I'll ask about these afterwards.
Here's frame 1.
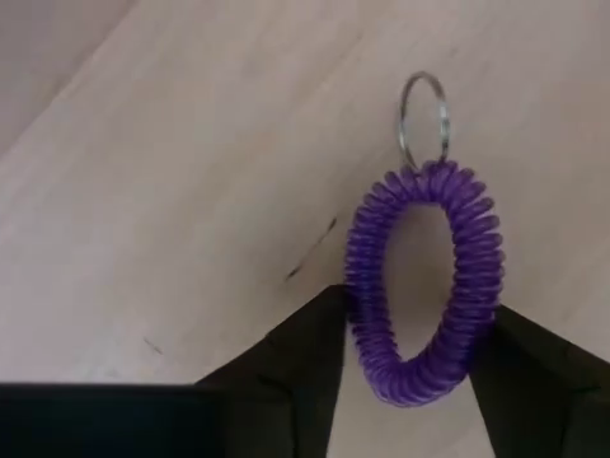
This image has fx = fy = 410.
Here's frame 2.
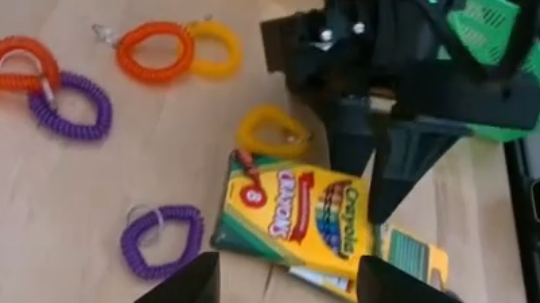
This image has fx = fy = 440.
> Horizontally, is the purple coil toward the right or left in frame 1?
right
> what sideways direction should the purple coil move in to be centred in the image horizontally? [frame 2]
right
